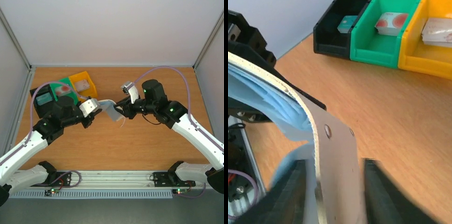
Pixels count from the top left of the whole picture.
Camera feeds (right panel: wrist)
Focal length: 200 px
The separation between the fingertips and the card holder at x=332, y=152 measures 9 mm.
